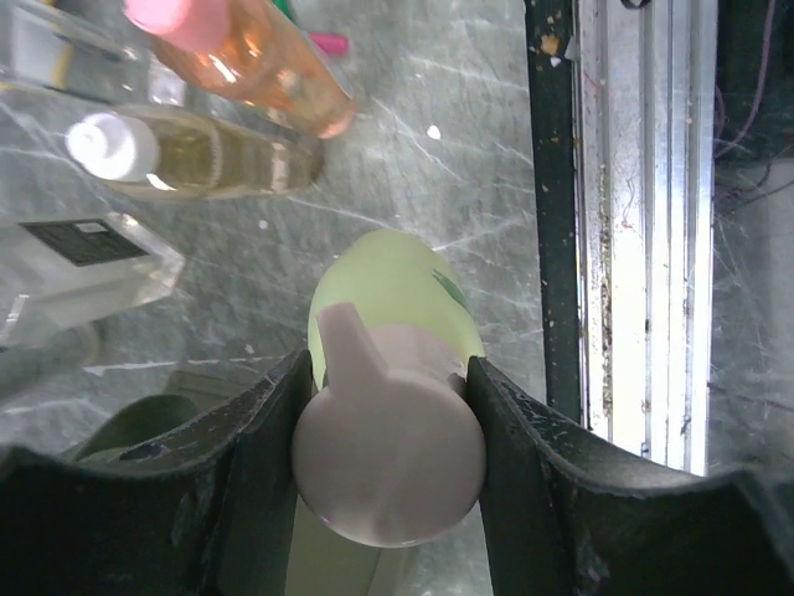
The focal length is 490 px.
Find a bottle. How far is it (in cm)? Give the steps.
Pixel: (158, 154)
Edge pixels: (193, 114), (193, 199)
Size in the image = 199 - 114 = 85 px
True size ≈ 4.4 cm
Depth = focal length * true size / size in the image = 490 * 4.4 / 85 = 25.4 cm
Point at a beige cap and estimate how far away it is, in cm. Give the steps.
Pixel: (390, 443)
Edge pixels: (303, 413), (484, 449)
Size in the image = sqrt((484 - 303)^2 + (449 - 413)^2) = 185 px
True size ≈ 4.4 cm
Depth = focal length * true size / size in the image = 490 * 4.4 / 185 = 11.7 cm
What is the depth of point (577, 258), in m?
0.385
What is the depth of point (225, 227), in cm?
41.6
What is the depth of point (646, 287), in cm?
37.3
